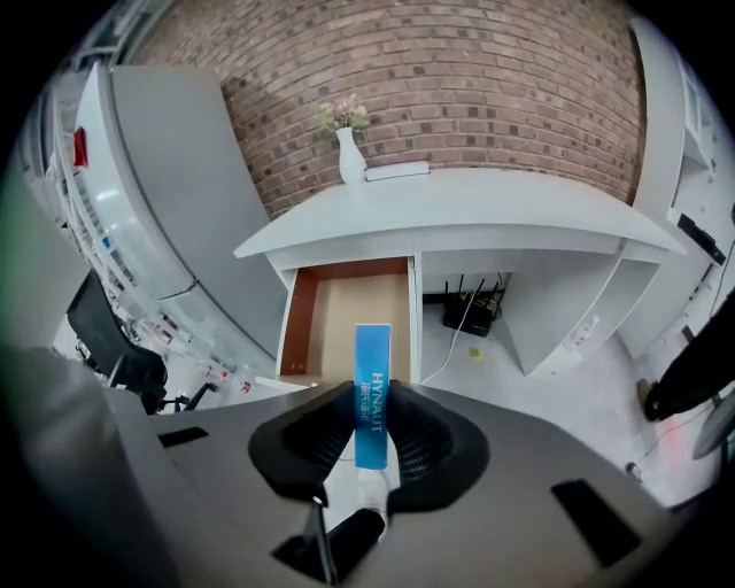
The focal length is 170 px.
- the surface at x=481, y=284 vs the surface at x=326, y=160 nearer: surface at x=326, y=160
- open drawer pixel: x=350, y=316
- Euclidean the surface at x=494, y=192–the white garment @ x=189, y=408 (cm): No white garment visible
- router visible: Yes
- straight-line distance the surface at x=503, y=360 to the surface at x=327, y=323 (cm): 92
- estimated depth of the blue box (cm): 10
